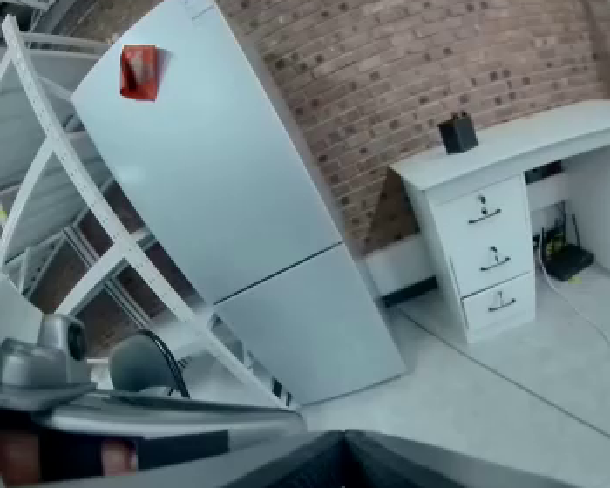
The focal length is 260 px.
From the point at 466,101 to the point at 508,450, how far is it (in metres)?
1.446

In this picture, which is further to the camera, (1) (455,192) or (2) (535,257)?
(2) (535,257)

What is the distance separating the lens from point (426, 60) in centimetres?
104.5

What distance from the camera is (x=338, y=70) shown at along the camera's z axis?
44.02 inches

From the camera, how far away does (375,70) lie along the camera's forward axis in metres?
1.096

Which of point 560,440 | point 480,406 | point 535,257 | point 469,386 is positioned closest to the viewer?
point 560,440

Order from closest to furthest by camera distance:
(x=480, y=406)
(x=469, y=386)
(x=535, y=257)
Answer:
(x=480, y=406) < (x=469, y=386) < (x=535, y=257)

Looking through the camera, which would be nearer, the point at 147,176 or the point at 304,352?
the point at 147,176

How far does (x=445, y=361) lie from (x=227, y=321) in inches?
34.94

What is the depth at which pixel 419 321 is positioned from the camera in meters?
1.210

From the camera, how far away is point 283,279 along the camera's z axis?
825 millimetres

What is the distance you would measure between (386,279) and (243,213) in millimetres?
936

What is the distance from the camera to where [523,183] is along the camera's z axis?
0.674 metres

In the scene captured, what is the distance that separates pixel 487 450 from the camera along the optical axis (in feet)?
1.737

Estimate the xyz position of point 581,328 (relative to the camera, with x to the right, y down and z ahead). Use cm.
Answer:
(106.5, 27.9, 65.3)

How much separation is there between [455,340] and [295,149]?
99.3 cm

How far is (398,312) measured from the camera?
135.9cm

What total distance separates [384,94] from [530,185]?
0.818 meters

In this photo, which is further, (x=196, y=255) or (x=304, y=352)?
(x=304, y=352)

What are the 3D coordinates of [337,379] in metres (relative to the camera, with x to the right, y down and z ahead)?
(0.122, 0.550, 0.976)

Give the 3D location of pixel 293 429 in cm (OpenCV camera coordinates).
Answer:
(-0.8, 8.2, 10.0)

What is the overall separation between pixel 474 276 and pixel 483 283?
0.169ft

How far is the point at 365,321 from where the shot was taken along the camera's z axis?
862mm
